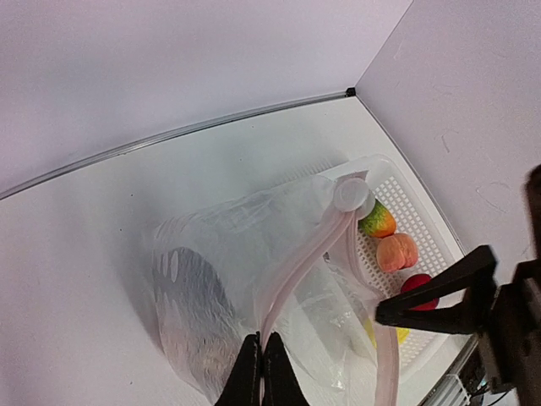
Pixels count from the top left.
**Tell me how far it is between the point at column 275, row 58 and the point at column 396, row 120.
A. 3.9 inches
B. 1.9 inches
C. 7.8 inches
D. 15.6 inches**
D

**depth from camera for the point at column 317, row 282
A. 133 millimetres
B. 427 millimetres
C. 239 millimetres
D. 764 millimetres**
B

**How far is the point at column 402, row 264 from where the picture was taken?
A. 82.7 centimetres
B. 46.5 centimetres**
B

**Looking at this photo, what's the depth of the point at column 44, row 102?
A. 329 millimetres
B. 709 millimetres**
A

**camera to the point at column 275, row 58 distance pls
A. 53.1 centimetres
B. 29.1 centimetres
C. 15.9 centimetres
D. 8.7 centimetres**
A

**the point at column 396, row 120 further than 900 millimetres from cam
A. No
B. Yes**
A

